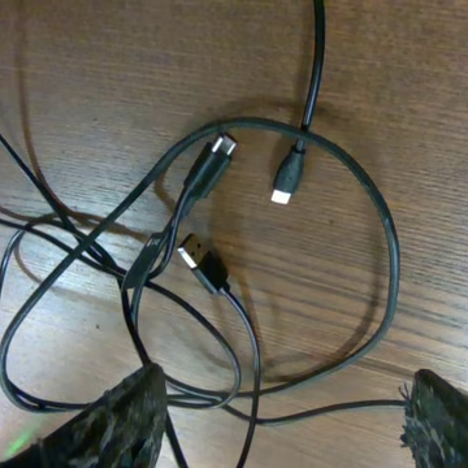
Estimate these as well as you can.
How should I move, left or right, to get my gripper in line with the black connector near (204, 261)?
Left.

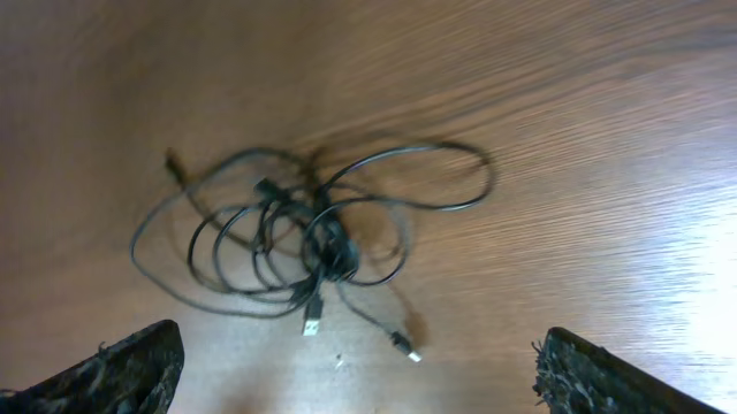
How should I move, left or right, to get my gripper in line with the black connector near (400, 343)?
Right.

